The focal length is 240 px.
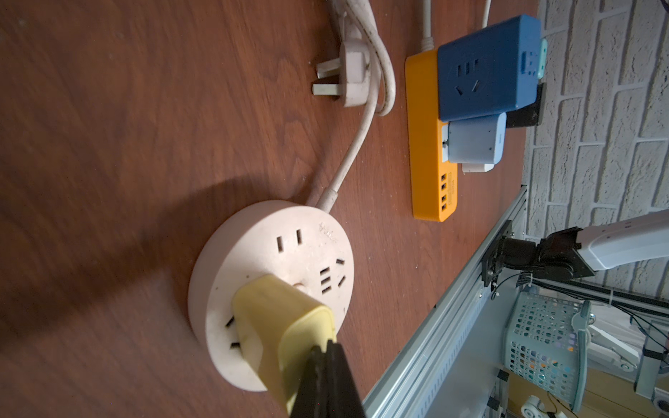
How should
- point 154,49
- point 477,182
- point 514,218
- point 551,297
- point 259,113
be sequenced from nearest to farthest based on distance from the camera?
point 154,49 < point 259,113 < point 477,182 < point 514,218 < point 551,297

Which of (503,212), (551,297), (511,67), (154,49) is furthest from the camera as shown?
(551,297)

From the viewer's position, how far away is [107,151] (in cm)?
9.2

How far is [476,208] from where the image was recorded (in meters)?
0.433

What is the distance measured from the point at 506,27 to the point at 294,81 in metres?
0.154

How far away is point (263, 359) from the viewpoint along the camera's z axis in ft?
0.296

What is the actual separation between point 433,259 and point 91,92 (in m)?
0.348

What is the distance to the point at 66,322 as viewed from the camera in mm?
90

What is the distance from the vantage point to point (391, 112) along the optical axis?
220 millimetres

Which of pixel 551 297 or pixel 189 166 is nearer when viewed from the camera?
pixel 189 166

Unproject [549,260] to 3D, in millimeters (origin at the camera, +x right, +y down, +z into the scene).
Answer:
(415, 94, 474)

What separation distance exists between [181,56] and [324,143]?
89mm

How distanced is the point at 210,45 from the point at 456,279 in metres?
0.458

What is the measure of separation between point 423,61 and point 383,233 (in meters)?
0.149

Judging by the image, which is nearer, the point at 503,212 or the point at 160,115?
the point at 160,115

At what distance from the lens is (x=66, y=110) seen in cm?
8.3

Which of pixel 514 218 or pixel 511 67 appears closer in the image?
pixel 511 67

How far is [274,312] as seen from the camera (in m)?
0.089

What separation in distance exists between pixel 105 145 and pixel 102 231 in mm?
32

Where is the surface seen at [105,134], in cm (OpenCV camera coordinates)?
(-8.9, -2.7, 9.1)

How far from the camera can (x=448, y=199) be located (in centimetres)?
26.2

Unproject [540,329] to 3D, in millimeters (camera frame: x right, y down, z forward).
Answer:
(536, 294, 635)

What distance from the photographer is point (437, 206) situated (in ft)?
0.825
